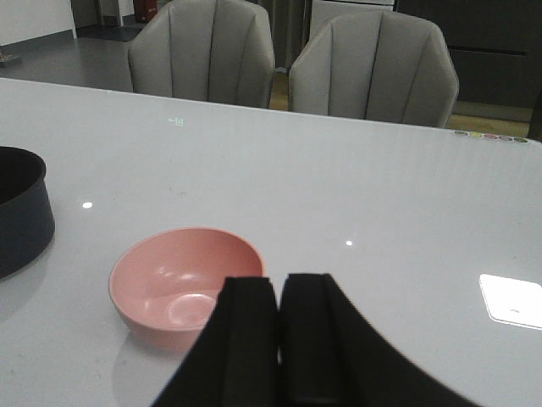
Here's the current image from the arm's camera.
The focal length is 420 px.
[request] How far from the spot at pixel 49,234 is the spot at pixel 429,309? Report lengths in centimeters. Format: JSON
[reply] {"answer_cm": 42.1}
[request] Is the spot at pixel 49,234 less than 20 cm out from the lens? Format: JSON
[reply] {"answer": false}
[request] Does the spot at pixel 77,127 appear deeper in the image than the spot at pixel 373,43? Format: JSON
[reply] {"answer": false}
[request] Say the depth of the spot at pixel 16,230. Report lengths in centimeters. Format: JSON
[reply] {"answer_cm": 41.6}
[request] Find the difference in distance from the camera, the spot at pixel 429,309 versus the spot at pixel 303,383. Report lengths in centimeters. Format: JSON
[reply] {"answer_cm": 35.0}
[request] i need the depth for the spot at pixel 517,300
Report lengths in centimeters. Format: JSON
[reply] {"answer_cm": 44.8}
